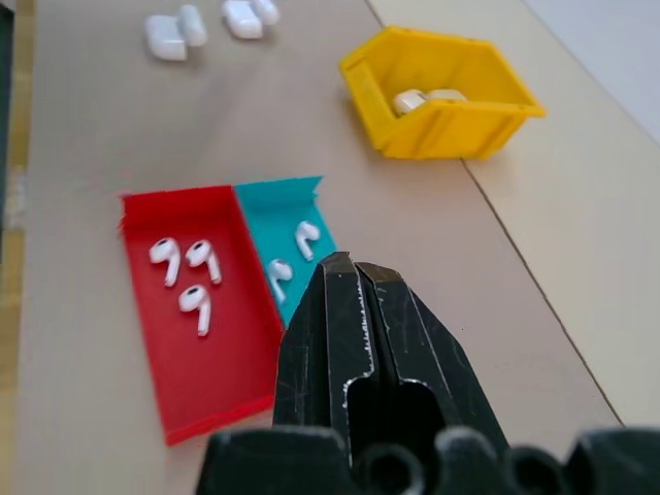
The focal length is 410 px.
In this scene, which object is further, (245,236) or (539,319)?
(539,319)

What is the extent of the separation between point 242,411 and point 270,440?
0.19 m

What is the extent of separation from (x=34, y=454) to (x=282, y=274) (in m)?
0.17

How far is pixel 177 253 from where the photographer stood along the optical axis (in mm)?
271

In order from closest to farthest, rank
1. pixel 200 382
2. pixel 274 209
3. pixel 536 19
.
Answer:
pixel 200 382 → pixel 274 209 → pixel 536 19

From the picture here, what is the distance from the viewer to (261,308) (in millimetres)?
270

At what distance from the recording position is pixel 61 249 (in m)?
0.26

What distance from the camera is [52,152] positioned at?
296 mm

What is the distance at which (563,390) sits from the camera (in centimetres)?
31.2

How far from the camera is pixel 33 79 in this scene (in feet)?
1.08

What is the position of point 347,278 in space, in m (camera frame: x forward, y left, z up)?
(0.074, -0.004, -0.006)

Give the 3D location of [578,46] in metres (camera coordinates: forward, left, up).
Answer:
(0.666, -0.416, 0.329)

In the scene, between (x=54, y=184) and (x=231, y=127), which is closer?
(x=54, y=184)

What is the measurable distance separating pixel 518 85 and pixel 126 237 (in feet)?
1.28

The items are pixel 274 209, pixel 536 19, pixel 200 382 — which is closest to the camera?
pixel 200 382

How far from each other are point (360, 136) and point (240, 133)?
4.77 inches

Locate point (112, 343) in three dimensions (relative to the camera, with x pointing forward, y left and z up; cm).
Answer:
(23.6, 12.3, -5.7)

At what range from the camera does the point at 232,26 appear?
1.415 ft

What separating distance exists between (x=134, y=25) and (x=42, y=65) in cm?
10.5

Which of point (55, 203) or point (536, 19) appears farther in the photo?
point (536, 19)

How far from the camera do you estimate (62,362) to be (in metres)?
0.22

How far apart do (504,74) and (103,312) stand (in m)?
0.43

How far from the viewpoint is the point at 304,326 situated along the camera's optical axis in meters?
0.07
